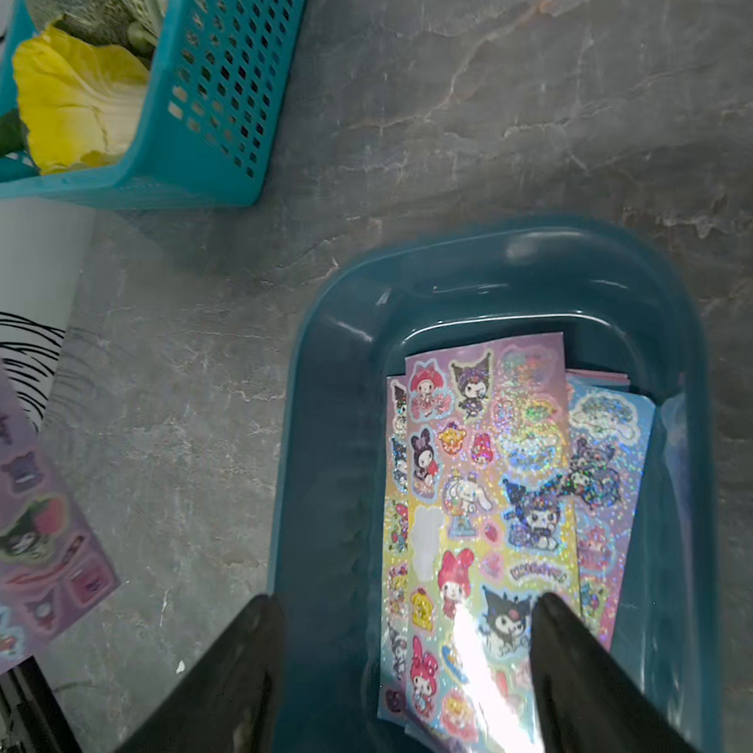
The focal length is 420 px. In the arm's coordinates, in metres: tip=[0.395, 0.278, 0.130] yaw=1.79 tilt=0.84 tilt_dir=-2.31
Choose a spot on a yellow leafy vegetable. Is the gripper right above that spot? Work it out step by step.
Yellow leafy vegetable: at (76, 98)
Where the gripper would land: (542, 540)
Error right in the picture: about -0.312 m
Error up in the picture: about 0.287 m
Picture right, in the arm's axes = (cos(yaw), sin(yaw)) = (cos(1.79), sin(1.79)) = (-0.217, 0.976)
Picture up, in the arm's axes = (-sin(yaw), cos(yaw)) = (-0.976, -0.217)
Move = error right * picture right + error up * picture up = -0.312 * (-0.217, 0.976) + 0.287 * (-0.976, -0.217) = (-0.212, -0.367) m
New position = tip + move = (0.395, 0.278) + (-0.212, -0.367) = (0.183, -0.089) m
Distance to move = sqrt((-0.212)^2 + (-0.367)^2) = 0.424 m
Lined up (within 0.02 m)? 0.424 >= 0.02, so no
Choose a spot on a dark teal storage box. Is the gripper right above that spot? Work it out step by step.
Dark teal storage box: at (329, 423)
Where the gripper would land: (542, 540)
Error right in the picture: about -0.101 m
Error up in the picture: about 0.050 m
Picture right, in the arm's axes = (cos(yaw), sin(yaw)) = (cos(1.79), sin(1.79)) = (-0.217, 0.976)
Picture up, in the arm's axes = (-sin(yaw), cos(yaw)) = (-0.976, -0.217)
Move = error right * picture right + error up * picture up = -0.101 * (-0.217, 0.976) + 0.050 * (-0.976, -0.217) = (-0.027, -0.109) m
New position = tip + move = (0.395, 0.278) + (-0.027, -0.109) = (0.368, 0.169) m
Distance to move = sqrt((-0.027)^2 + (-0.109)^2) = 0.112 m
Lined up (within 0.02 m)? 0.112 >= 0.02, so no
